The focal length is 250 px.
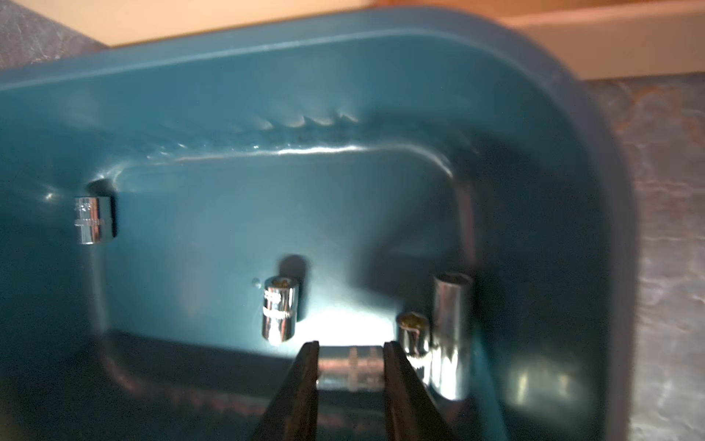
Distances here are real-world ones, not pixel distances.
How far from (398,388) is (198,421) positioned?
0.442ft

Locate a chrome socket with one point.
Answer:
(349,367)

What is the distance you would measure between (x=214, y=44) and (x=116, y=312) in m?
0.177

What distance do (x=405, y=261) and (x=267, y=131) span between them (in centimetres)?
8.7

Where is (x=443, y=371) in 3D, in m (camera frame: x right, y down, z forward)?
(0.041, 0.062, 0.106)

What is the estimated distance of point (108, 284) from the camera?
15.6 centimetres

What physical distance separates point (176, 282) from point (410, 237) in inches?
5.39

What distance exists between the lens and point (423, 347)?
0.107 m

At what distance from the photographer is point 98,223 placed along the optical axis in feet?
0.471

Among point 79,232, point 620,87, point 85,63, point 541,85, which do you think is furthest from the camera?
point 79,232

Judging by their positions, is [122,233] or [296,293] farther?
[122,233]

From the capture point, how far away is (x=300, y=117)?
10.1cm

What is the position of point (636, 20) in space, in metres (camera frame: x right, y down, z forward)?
(0.071, -0.045, 0.061)

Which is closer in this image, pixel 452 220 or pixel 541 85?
pixel 541 85

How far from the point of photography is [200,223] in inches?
5.48

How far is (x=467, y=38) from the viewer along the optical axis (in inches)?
1.95

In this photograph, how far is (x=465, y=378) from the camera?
0.347 feet

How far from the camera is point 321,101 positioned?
0.284 feet
